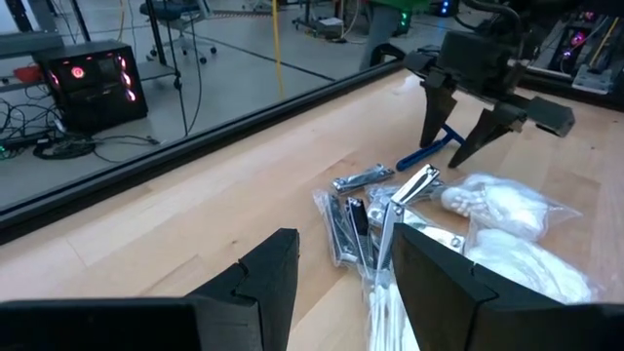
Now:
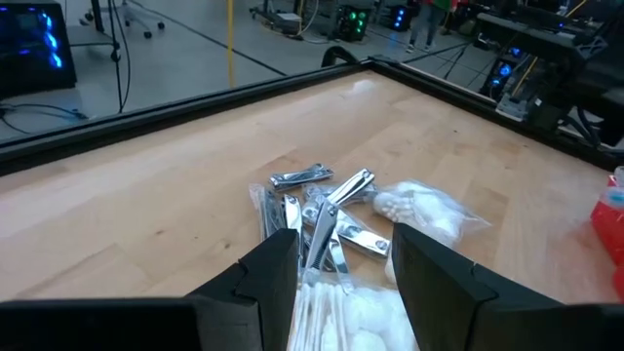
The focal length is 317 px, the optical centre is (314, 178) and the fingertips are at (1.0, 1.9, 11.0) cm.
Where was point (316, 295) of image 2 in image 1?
[391, 298]
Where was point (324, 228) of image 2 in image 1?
[390, 228]
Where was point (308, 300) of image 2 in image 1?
[384, 303]
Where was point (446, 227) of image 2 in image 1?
[526, 220]
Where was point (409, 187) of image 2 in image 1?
[478, 180]
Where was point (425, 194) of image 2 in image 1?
[498, 186]
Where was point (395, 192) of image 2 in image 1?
[464, 186]
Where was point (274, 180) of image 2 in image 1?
[336, 185]
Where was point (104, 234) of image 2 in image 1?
[187, 247]
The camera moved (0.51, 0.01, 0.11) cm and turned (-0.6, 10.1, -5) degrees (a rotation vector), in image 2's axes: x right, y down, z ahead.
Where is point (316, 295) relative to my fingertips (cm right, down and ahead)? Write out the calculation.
Match in image 1: (391, 298)
Lens distortion: small
Without the rotation = (391, 298) rotated by (0.6, -10.1, 5) degrees = (323, 295)
Disparity in x = 323 - 316 = 7 px, too small to triangulate
Depth by eye: about 20.6 cm
Right of the camera = (x - centre x) * depth / focal length = (316 - 314) * 20.6 / 317 = 0.1 cm
Down from the camera = (y - centre y) * depth / focal length = (295 - 178) * 20.6 / 317 = 7.6 cm
Offset = (right, down, depth) - fingertips = (0.1, 7.6, 20.6) - (1.0, 1.9, 11.0) = (-0.9, 5.7, 9.6) cm
Is that point where the fingertips would close? no
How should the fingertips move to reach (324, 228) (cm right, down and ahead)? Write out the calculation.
Match in image 1: (390, 228)
Lens distortion: small
Without the rotation = (390, 228) rotated by (0.6, -10.1, 5) degrees = (328, 227)
Disparity in x = 328 - 324 = 4 px, too small to triangulate
Depth by eye: about 26.2 cm
Right of the camera = (x - centre x) * depth / focal length = (324 - 314) * 26.2 / 317 = 0.8 cm
Down from the camera = (y - centre y) * depth / focal length = (228 - 178) * 26.2 / 317 = 4.1 cm
Offset = (right, down, depth) - fingertips = (0.8, 4.1, 26.2) - (1.0, 1.9, 11.0) = (-0.2, 2.2, 15.2) cm
Is that point where the fingertips would close? no
